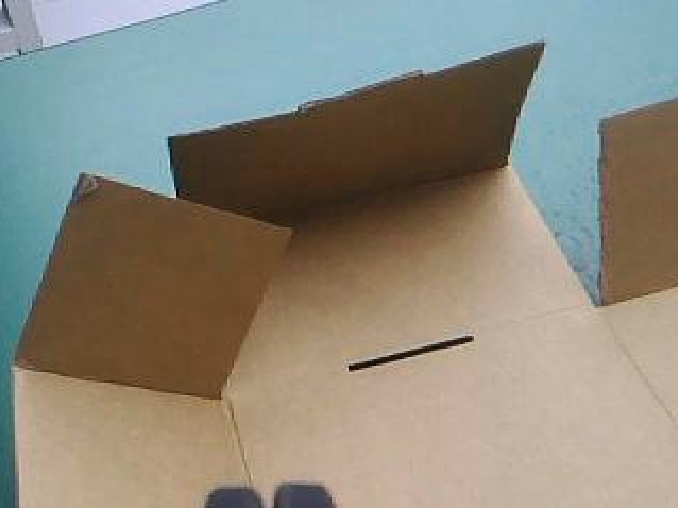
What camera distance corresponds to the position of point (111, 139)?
621 mm

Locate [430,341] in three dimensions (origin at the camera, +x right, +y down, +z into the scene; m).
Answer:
(0.040, 0.039, 0.465)

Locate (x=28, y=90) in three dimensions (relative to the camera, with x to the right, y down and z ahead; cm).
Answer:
(-19.9, -10.5, 66.7)

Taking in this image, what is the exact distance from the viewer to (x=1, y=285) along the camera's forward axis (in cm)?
53.6

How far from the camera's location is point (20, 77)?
68.0cm

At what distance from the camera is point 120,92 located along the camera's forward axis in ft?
2.15

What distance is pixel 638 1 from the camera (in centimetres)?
68.9

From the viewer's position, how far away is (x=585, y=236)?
535mm

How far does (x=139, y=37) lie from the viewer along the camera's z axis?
701 millimetres

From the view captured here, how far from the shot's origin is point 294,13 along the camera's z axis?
70.5 cm

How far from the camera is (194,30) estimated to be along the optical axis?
0.70 metres
